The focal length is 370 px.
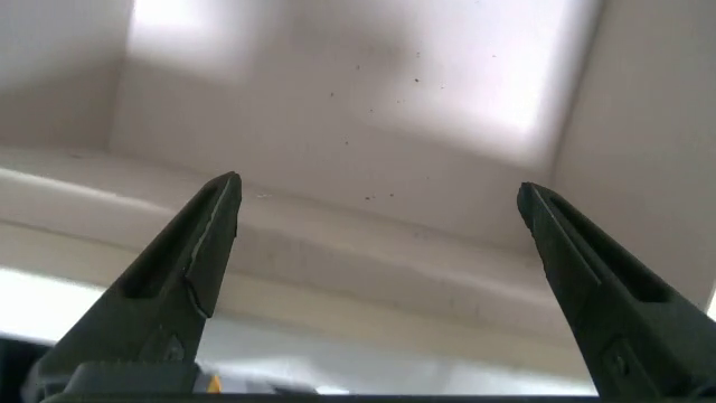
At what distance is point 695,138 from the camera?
169 mm

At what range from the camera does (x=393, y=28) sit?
25.1 cm

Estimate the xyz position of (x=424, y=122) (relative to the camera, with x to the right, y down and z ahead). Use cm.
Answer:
(4.9, -5.5, 26.3)

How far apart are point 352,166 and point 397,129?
0.137ft

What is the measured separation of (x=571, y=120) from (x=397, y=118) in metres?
0.123

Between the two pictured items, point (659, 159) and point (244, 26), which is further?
point (244, 26)

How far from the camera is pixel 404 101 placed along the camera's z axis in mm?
260

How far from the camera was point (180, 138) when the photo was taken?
26.0cm

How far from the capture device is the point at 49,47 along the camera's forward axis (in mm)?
192

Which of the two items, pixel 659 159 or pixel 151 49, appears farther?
pixel 151 49

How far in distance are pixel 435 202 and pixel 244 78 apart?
16.3cm

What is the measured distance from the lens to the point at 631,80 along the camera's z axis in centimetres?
21.3

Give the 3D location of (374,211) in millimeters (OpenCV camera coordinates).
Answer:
(13, 9, 274)

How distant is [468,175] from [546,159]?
5.9 cm

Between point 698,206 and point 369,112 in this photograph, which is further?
point 369,112

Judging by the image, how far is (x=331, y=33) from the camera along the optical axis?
0.249 metres

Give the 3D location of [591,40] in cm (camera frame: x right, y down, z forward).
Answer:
(16.5, -11.1, 25.5)

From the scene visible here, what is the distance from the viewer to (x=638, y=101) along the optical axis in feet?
0.674

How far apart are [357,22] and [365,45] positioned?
0.61 inches

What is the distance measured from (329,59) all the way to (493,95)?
11.9 cm

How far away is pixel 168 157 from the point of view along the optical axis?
0.859ft
